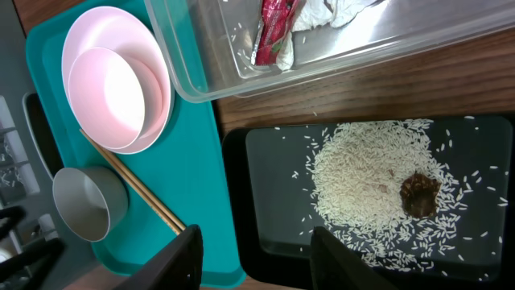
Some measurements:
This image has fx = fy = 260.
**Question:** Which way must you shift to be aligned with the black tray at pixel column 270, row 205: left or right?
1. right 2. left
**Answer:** 1.

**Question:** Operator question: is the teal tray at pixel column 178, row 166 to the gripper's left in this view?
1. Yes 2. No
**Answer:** 1.

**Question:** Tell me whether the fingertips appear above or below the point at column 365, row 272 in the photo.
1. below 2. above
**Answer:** 2.

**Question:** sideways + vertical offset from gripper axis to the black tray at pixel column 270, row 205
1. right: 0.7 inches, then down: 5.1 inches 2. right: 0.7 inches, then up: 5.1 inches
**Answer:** 1.

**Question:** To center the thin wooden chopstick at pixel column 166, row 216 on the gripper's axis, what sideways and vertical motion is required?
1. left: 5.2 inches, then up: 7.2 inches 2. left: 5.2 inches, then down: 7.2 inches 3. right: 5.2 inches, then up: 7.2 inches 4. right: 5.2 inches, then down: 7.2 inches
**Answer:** 2.

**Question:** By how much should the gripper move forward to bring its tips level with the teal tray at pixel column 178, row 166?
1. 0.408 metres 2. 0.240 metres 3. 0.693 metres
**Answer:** 2.

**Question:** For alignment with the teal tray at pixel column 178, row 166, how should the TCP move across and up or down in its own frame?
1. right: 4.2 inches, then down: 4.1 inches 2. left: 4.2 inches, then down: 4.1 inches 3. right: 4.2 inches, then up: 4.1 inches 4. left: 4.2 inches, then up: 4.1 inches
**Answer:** 2.

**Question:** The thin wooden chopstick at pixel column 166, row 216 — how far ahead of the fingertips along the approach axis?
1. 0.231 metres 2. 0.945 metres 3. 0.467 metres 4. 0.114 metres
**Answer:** 1.

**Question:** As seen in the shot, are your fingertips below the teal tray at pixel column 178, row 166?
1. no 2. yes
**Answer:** 2.

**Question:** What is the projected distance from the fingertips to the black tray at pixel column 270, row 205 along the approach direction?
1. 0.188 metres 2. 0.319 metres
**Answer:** 1.

